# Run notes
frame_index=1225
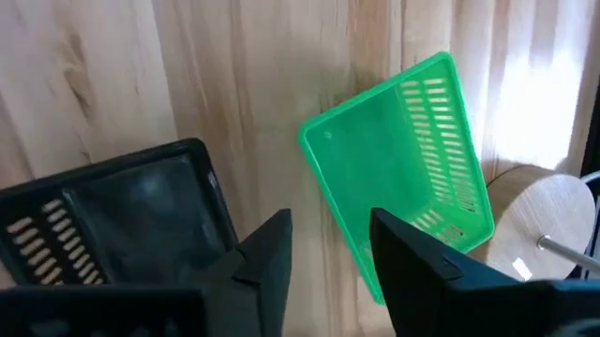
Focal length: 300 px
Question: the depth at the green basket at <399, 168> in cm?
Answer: approximately 27.4 centimetres

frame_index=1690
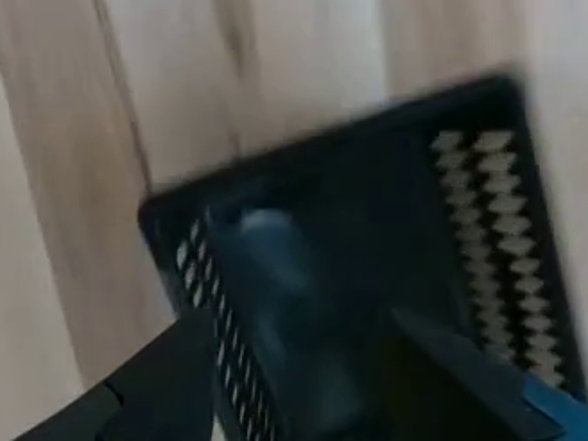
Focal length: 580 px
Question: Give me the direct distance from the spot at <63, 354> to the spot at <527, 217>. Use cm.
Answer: approximately 17.1 centimetres

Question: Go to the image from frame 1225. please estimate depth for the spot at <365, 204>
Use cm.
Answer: approximately 27.5 centimetres

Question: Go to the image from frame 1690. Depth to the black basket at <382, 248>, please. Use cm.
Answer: approximately 22.8 centimetres

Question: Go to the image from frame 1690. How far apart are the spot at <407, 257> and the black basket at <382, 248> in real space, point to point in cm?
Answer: approximately 1.1 centimetres

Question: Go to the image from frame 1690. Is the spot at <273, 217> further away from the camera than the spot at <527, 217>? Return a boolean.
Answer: true

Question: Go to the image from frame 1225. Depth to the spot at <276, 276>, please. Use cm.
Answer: approximately 7.2 centimetres

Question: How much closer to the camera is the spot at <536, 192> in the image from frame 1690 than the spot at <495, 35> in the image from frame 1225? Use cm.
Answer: 9.2 centimetres

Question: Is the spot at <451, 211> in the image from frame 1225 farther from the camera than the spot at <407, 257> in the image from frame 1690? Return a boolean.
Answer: true

